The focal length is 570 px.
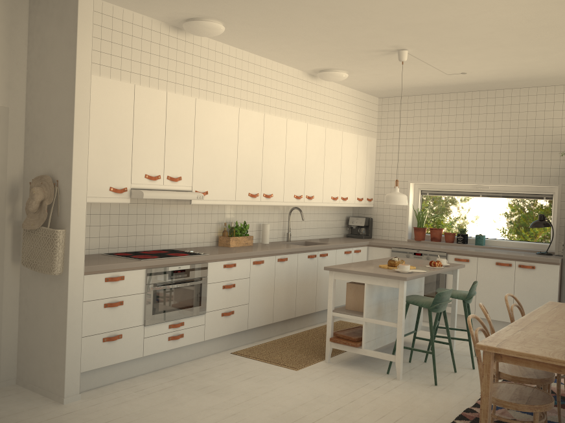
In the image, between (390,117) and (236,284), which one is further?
(390,117)

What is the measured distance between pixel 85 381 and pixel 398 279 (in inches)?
99.7

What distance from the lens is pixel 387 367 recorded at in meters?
5.12

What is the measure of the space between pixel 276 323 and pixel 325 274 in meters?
0.95

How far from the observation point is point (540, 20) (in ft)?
14.2

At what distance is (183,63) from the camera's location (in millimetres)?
5024

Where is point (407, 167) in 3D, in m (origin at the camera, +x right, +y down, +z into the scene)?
(1.69, -0.60, 7.76)

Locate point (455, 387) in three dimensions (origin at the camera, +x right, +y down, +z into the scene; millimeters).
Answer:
(1399, 1419, 4646)

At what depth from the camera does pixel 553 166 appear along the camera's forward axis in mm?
6679

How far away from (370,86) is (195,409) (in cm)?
474

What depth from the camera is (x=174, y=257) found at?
476 cm

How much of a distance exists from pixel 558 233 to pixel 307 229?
2953 millimetres

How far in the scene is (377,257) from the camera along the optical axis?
7404 millimetres

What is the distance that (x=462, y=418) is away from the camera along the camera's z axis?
12.9ft

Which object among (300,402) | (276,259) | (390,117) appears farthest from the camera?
(390,117)

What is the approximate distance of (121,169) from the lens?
4541 millimetres

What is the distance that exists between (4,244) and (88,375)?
112 cm

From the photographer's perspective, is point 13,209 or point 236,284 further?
point 236,284

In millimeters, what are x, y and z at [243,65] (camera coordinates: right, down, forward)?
(-387, -1443, 5661)

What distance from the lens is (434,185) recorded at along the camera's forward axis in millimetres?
7677

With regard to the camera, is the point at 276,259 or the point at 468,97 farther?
the point at 468,97

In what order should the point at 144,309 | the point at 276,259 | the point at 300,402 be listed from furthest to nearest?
the point at 276,259
the point at 144,309
the point at 300,402

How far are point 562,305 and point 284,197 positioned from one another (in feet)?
9.94
